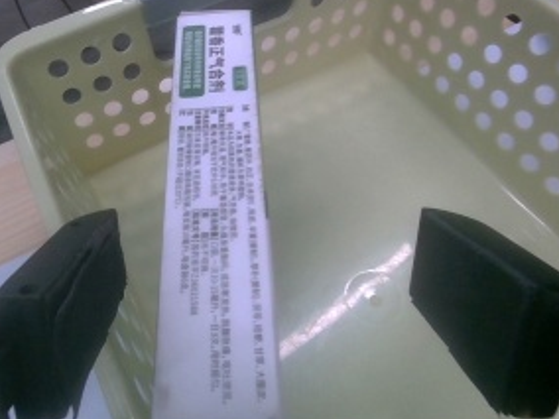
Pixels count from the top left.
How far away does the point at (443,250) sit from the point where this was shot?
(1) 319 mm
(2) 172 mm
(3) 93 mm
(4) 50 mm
3
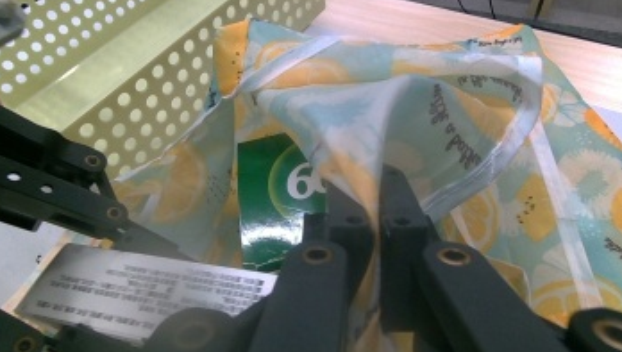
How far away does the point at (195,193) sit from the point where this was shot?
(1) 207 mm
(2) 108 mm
1
